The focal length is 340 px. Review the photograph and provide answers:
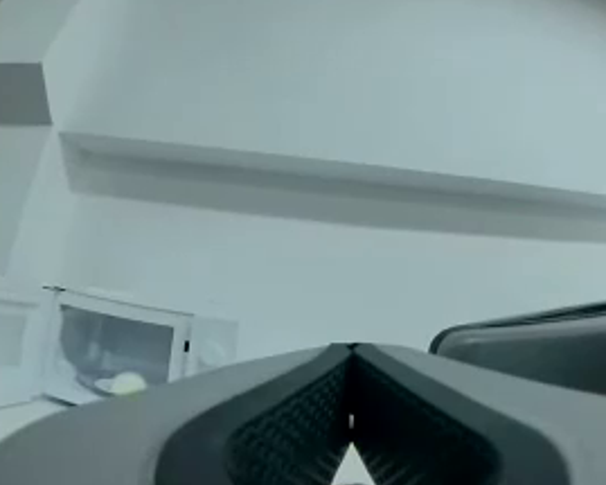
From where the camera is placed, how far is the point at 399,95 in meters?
1.040

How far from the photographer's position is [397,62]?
107.3 cm

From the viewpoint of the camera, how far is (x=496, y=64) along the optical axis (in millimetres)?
1093

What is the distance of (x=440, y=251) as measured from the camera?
1.099 metres

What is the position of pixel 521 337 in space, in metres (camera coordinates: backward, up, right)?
(-0.077, -0.027, 0.055)

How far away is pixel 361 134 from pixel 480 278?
645mm

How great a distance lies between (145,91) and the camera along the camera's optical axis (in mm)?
1022

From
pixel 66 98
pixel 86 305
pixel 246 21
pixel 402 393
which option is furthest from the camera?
pixel 246 21

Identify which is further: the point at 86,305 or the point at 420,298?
the point at 420,298

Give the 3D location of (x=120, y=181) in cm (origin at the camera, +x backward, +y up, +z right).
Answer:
(-112.7, 19.4, -64.0)

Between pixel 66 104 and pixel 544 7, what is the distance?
217.3 centimetres

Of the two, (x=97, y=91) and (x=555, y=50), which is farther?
(x=555, y=50)

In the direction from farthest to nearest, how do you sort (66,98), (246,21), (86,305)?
(246,21)
(66,98)
(86,305)

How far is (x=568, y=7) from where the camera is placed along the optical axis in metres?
1.210

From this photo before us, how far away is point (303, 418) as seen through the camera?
3.37 inches

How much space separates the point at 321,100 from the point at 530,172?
767mm

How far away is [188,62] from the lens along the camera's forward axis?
41.36 inches

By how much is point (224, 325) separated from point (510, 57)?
1.429 metres

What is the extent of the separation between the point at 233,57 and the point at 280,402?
120.8 cm

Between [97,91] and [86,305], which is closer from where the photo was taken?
[86,305]

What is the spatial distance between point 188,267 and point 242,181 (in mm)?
328

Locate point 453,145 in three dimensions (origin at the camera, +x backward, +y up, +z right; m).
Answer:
(-1.004, 0.310, 0.492)

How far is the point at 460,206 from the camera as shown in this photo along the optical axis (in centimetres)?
113.2
